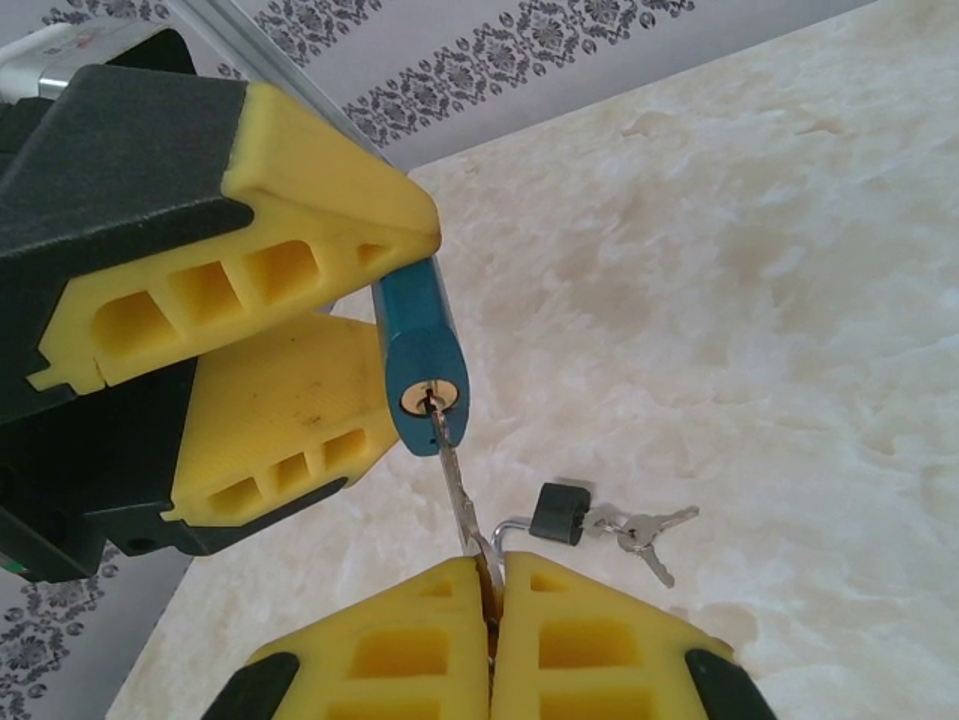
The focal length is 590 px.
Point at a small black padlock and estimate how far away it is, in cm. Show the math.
Location: (561, 510)
Endpoints: (553, 541), (568, 484)
Apparent span = √((568 − 553)² + (541 − 484)²) = 59 px
Actual span ≈ 3.2 cm
Distance = focal length × actual span / apparent span = 590 × 3.2 / 59 = 32.0 cm
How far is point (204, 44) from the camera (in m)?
0.67
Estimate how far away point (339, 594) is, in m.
0.43
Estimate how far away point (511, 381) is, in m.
0.43
